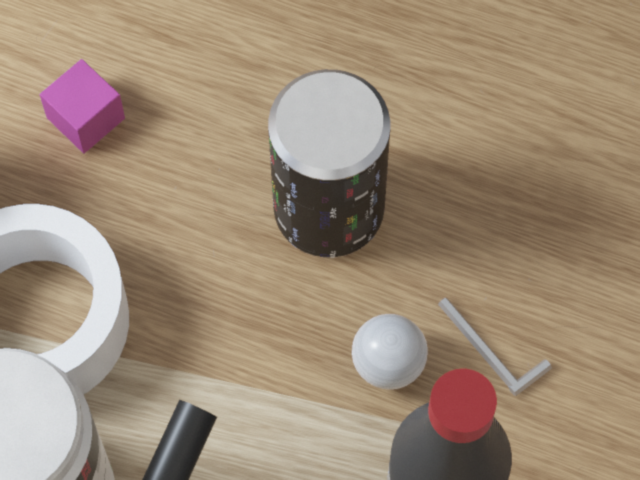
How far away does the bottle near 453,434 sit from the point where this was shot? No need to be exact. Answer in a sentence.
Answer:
The depth is 88 centimeters.
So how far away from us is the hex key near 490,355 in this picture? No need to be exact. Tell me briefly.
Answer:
113 centimeters from the camera.
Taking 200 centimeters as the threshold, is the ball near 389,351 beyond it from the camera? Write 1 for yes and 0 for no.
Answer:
0
